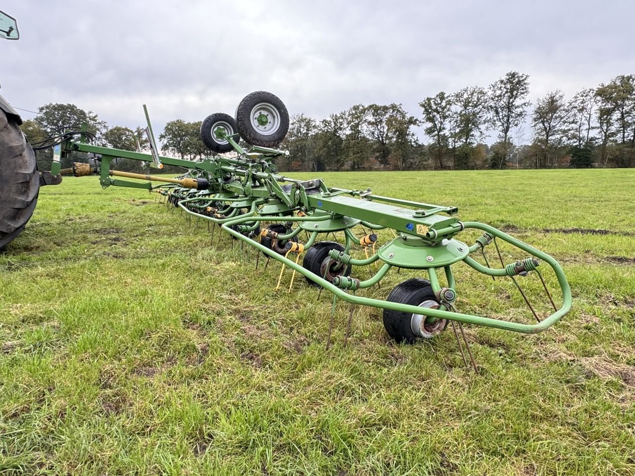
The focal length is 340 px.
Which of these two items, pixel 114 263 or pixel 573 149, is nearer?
pixel 114 263

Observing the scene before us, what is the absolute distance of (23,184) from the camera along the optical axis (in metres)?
3.37

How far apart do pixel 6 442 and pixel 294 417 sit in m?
1.26

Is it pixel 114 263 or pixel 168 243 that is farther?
pixel 168 243

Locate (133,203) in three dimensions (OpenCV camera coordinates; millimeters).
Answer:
(-5313, -1011, 9930)

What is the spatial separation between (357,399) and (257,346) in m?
0.80

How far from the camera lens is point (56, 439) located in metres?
1.53

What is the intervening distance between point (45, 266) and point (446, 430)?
13.9 feet

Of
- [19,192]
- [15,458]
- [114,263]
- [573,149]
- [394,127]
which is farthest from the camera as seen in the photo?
[394,127]

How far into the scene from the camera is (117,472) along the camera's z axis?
1396mm

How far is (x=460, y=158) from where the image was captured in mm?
43781

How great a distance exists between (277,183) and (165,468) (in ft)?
10.1

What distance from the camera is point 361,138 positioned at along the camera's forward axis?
1937 inches

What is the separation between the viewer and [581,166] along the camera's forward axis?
39438 millimetres

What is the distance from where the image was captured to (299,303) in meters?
2.99

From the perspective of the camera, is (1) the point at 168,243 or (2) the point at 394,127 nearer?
(1) the point at 168,243

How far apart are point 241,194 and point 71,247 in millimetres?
2366

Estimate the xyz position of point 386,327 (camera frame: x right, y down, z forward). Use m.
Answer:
(0.47, 0.61, 2.35)

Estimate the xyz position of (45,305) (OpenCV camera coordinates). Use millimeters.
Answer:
(-2139, 533, 2705)

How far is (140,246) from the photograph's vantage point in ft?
16.0

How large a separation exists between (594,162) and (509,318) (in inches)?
1927

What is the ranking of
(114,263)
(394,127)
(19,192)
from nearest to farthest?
(19,192) → (114,263) → (394,127)

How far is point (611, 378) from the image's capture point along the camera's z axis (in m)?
2.01
